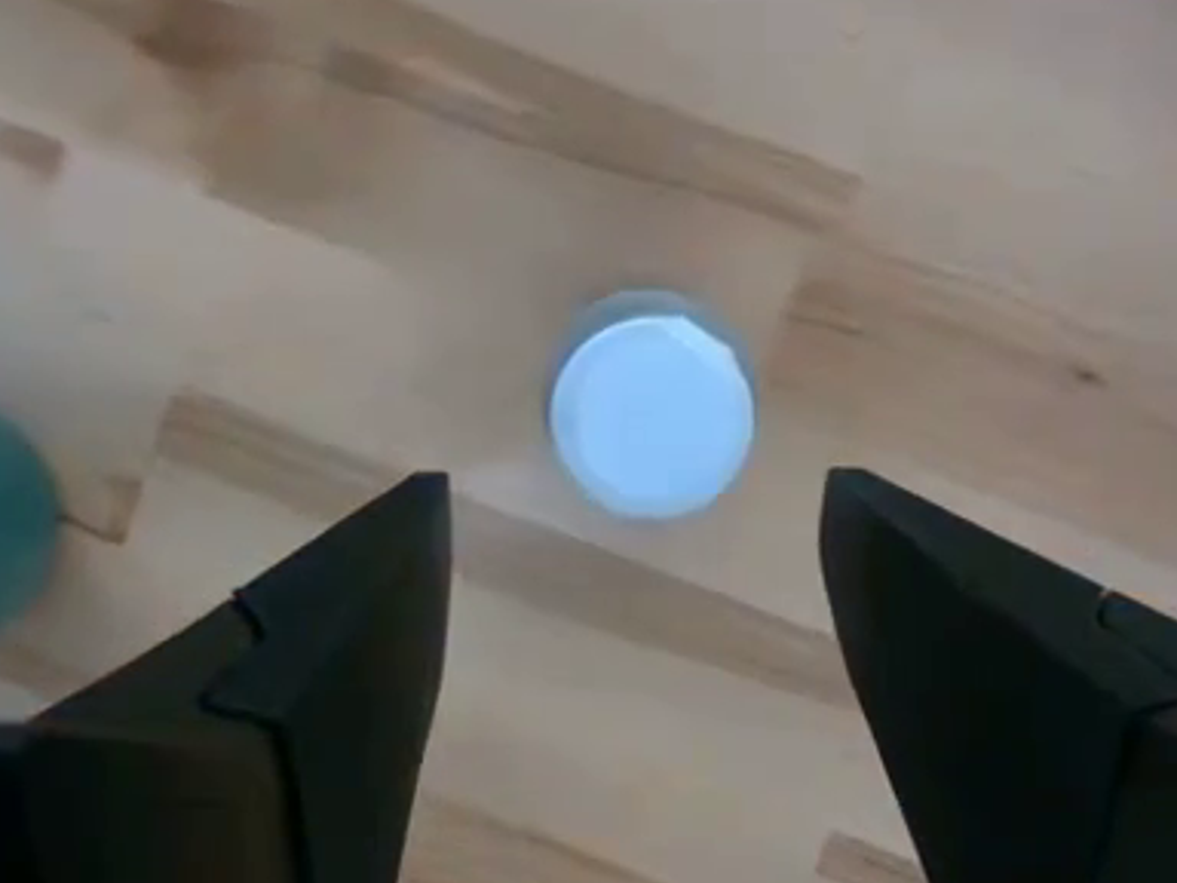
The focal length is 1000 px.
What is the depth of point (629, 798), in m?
0.237
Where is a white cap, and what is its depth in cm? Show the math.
Pixel: (654, 393)
Edges: (550, 415), (752, 415)
Size in pixels = 752 - 550 = 202 px
True size ~ 2.6 cm
Depth = focal length * true size / size in pixels = 1000 * 2.6 / 202 = 12.9 cm
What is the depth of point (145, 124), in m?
0.234
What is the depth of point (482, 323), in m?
0.231
